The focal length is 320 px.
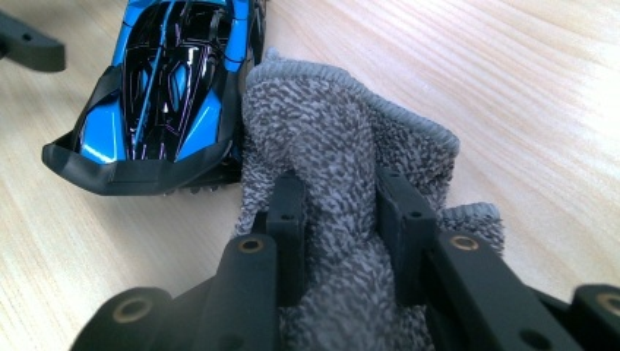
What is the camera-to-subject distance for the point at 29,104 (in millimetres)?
167

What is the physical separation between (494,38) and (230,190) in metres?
0.152

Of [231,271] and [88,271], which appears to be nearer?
[231,271]

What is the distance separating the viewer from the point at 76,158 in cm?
11.1

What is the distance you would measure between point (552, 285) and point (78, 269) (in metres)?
0.181

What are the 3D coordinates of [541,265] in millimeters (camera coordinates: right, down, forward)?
(85, 33, 115)

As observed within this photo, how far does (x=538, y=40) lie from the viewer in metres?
0.159

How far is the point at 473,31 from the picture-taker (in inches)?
6.47

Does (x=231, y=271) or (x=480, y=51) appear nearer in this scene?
(x=231, y=271)

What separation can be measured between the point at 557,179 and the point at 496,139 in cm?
2.8

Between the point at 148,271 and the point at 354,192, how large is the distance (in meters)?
0.093

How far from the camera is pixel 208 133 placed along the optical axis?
0.117 meters

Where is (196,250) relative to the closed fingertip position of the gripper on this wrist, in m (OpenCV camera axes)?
(-0.054, 0.024, 0.015)

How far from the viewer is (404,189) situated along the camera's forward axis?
84 mm

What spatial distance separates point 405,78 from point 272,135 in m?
0.093

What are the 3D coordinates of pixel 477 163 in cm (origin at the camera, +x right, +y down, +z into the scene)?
(7.1, -0.5, 13.3)

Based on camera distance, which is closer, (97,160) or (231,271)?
(231,271)

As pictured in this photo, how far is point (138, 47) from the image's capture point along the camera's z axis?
0.138 meters

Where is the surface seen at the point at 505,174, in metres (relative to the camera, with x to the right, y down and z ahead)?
(0.081, 0.000, 0.131)

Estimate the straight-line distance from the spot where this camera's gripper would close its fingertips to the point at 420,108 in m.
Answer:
0.066

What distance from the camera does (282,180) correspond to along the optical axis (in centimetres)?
8.9

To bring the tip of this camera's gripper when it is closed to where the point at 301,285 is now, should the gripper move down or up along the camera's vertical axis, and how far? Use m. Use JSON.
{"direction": "down", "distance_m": 0.019}

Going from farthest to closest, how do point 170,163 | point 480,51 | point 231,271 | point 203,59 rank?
point 480,51 > point 203,59 > point 170,163 > point 231,271

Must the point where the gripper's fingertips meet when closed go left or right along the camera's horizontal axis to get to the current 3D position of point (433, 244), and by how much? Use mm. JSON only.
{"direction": "right", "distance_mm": 19}

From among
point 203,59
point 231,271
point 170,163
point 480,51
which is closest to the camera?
point 231,271

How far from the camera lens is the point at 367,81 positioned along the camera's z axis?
155 millimetres

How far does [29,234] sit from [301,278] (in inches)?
5.29
